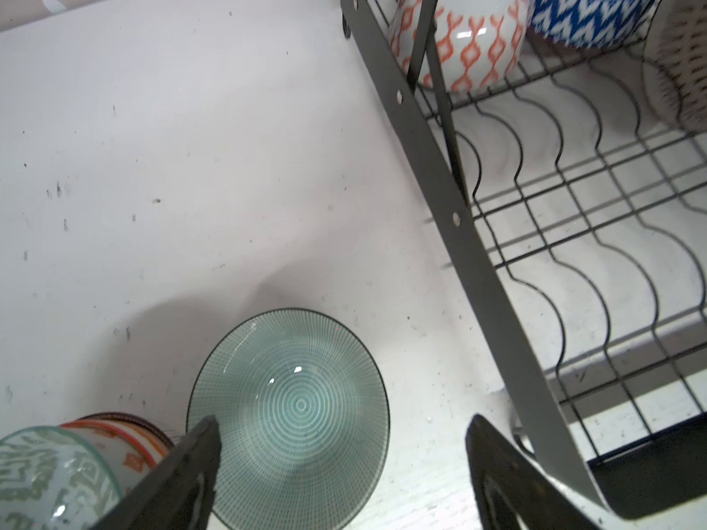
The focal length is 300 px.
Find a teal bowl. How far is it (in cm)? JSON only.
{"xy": [290, 389], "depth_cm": 21.6}
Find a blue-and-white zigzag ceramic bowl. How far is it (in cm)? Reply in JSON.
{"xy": [579, 23], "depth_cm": 24.1}
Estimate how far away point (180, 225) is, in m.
0.261
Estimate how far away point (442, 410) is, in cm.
21.4
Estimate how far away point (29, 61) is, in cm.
32.2
